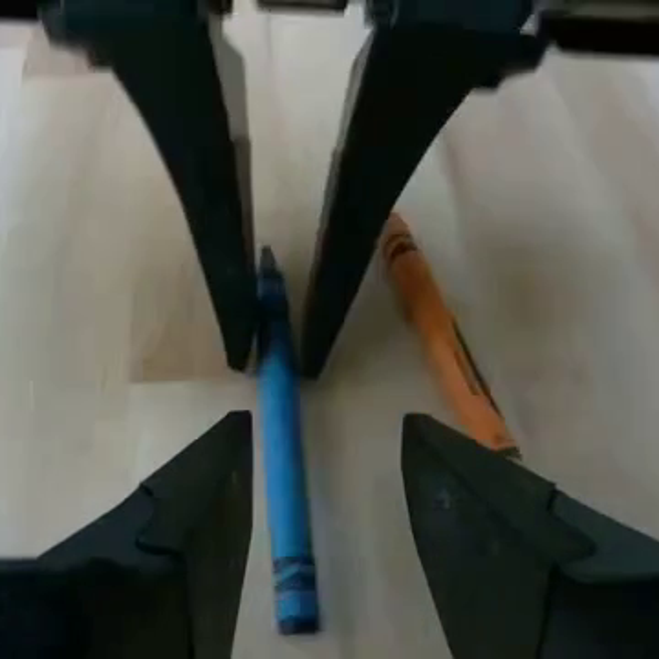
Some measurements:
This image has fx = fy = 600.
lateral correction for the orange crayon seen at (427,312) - Right: 2.6 centimetres
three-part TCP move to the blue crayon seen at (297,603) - Left: 0.6 centimetres, down: 2.8 centimetres and back: 1.2 centimetres
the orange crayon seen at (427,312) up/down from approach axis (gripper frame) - Up: 1.2 centimetres
